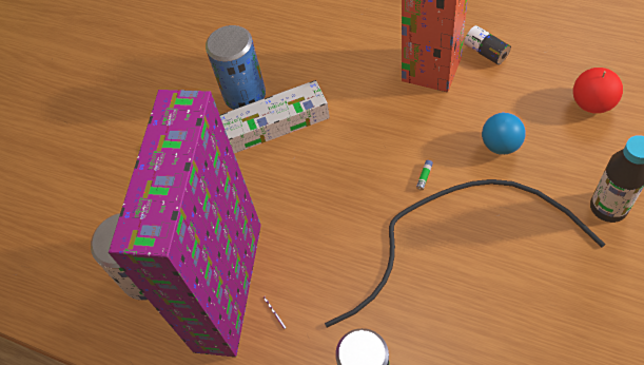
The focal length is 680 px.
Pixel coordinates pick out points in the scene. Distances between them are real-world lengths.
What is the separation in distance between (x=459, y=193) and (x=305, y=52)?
13.46 inches

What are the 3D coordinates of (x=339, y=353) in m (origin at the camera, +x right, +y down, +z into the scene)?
(0.018, 0.171, 0.683)

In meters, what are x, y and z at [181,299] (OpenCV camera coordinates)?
(-0.138, 0.115, 0.670)

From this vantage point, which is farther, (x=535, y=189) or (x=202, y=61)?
(x=202, y=61)

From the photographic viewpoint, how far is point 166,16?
1143mm

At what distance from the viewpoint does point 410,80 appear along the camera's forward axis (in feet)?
3.317

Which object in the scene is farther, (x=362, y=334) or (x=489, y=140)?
(x=489, y=140)

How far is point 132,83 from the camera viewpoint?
3.520 feet

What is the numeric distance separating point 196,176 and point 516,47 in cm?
60.1

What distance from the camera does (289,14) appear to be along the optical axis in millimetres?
1117

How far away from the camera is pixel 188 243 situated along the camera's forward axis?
0.631 m

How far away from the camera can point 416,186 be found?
0.917 meters

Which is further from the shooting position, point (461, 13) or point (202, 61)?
point (202, 61)

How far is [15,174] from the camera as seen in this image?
1004mm

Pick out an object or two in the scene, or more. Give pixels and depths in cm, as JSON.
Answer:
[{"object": "box", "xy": [190, 224], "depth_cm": 63.4}, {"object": "can", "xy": [235, 65], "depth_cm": 93.1}, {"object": "battery", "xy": [487, 44], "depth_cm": 100.3}]

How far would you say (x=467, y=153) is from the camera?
3.101 feet

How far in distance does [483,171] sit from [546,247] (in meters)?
0.132

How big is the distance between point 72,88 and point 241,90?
0.306 metres
